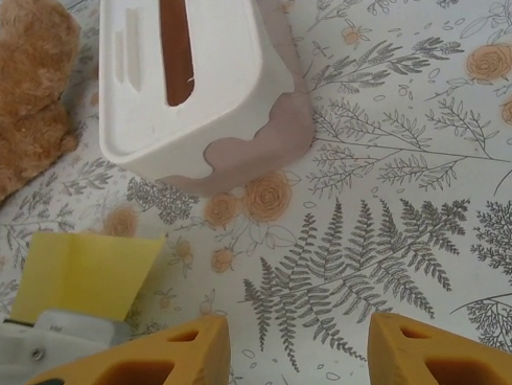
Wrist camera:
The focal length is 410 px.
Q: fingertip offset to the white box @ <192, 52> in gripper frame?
left 67 mm; up 32 mm; forward 205 mm
